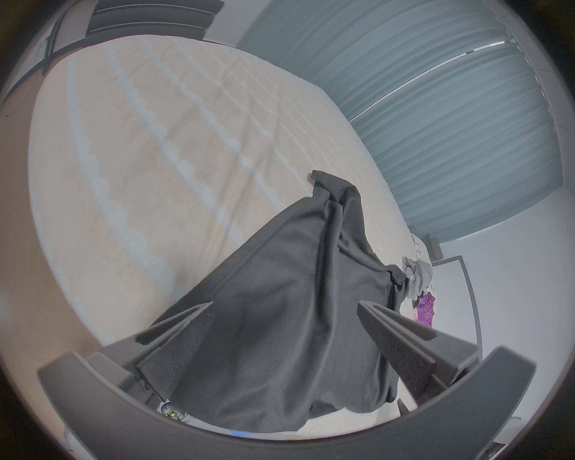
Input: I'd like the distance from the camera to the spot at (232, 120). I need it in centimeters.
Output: ~19.0 cm
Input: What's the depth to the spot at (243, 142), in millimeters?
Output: ~191 mm
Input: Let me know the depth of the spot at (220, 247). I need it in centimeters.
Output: ~13.4 cm
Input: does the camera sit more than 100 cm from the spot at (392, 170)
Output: Yes
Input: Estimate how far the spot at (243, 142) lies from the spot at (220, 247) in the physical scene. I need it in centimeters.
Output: ~14.7 cm
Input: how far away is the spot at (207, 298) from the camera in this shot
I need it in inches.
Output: ~4.2 in
